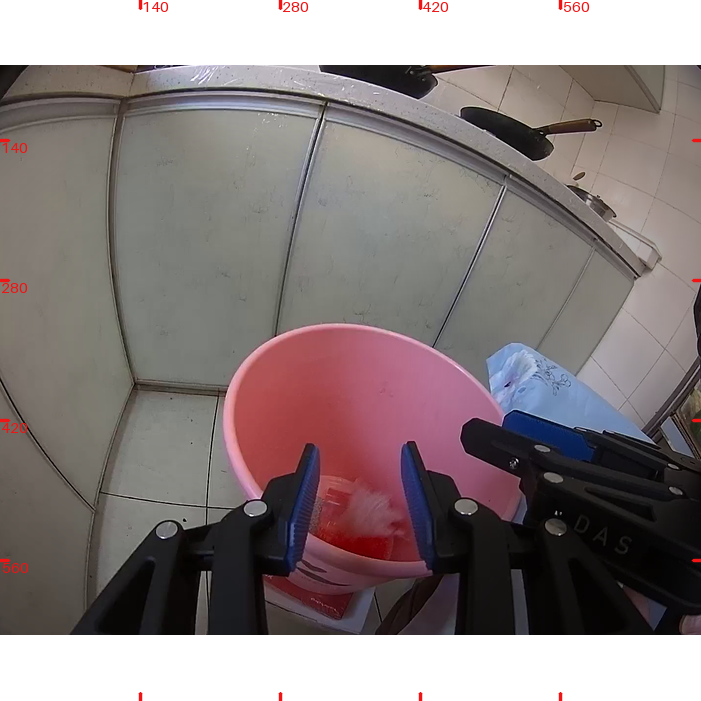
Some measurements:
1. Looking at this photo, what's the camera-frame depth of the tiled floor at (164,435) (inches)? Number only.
23.8
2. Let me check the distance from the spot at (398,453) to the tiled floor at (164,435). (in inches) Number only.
22.7
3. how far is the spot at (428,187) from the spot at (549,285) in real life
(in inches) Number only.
18.1
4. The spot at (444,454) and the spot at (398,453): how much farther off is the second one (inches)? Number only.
2.2
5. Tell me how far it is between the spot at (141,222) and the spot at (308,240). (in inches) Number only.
13.3
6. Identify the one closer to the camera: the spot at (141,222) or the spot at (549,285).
spot at (141,222)
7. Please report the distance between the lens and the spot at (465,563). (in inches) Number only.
2.3
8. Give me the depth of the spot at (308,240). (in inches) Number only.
21.4
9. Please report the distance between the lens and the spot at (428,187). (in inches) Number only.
20.1
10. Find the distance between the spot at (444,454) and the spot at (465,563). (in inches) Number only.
9.4
